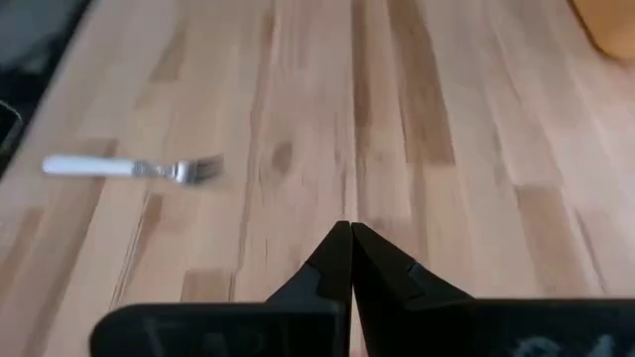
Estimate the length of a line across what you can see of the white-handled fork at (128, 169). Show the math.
Real size ≈ 16.1 cm
Endpoints: (43, 169), (221, 171)
Size in the image = √((221 - 43)² + (171 - 169)²) = 178 px
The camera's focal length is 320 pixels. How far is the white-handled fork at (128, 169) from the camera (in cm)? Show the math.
Distance = focal length × real size / size in the image = 320 × 16.1 / 178 = 28.9 cm
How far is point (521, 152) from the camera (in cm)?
28.7
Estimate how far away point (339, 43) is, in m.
0.35
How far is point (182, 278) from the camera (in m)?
0.24
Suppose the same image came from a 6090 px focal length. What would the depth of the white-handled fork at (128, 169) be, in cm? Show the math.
Distance = focal length × real size / size in the image = 6090 × 16.1 / 178 = 550.8 cm
